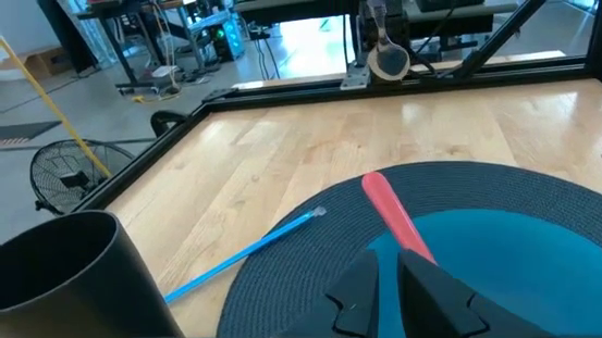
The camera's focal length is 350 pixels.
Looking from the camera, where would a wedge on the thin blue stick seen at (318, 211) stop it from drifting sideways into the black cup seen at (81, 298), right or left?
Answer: Left.
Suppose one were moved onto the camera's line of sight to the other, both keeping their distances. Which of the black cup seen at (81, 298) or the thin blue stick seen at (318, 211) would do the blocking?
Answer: The black cup.
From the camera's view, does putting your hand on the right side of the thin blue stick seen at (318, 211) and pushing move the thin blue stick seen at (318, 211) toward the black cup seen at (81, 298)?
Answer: Yes.
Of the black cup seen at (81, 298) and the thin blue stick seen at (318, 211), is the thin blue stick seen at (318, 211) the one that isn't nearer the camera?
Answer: Yes.
